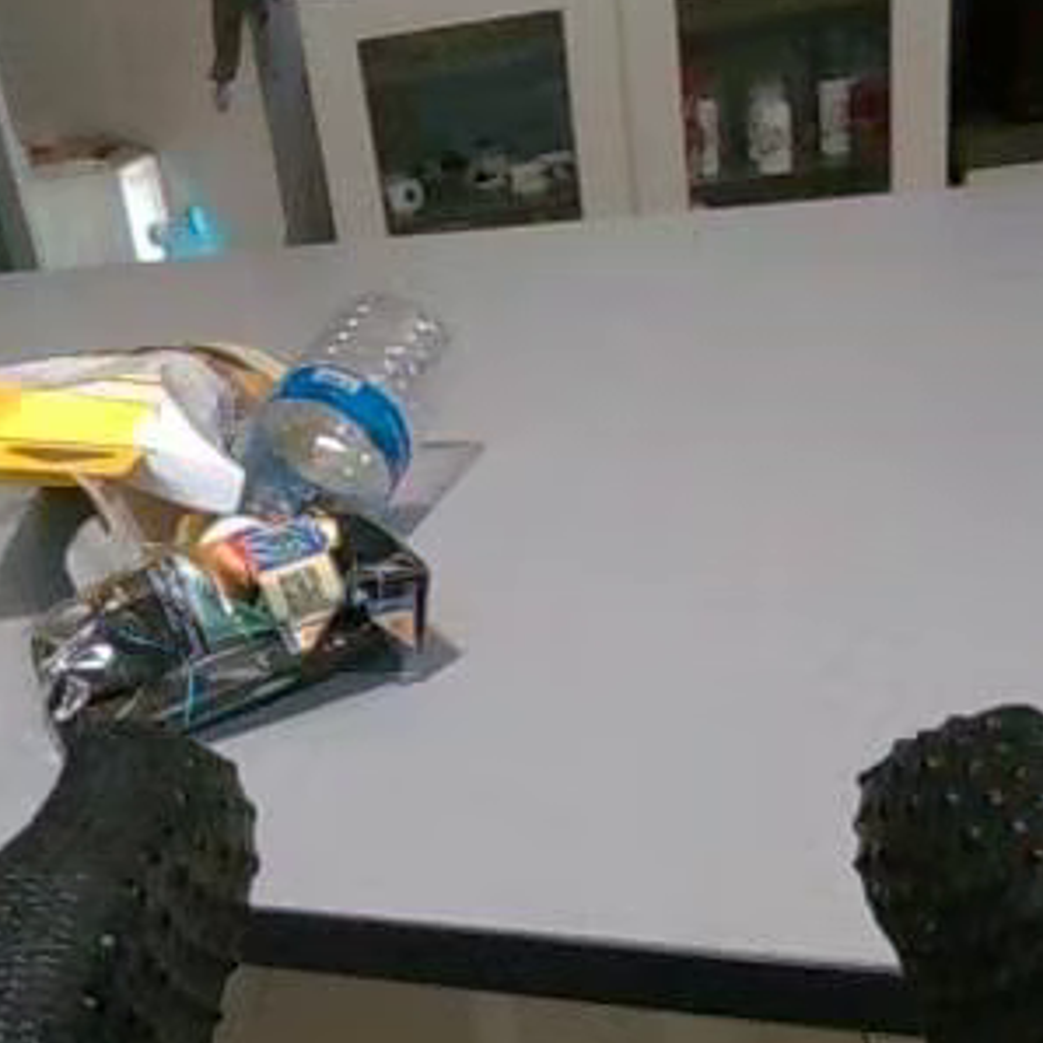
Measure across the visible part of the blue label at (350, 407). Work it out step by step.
Actual size ≈ 4.2 cm
Opposite edges: (291, 367), (407, 446)
Apparent size = √((407 - 291)² + (446 - 367)²) = 140 px
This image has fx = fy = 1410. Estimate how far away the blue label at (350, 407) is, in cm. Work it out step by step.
Distance = focal length × actual size / apparent size = 1410 × 4.2 / 140 = 42.3 cm
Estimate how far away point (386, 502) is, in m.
0.438
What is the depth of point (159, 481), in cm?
37.8
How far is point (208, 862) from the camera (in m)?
0.095
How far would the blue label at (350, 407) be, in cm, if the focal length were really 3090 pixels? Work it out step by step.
Distance = focal length × actual size / apparent size = 3090 × 4.2 / 140 = 92.7 cm
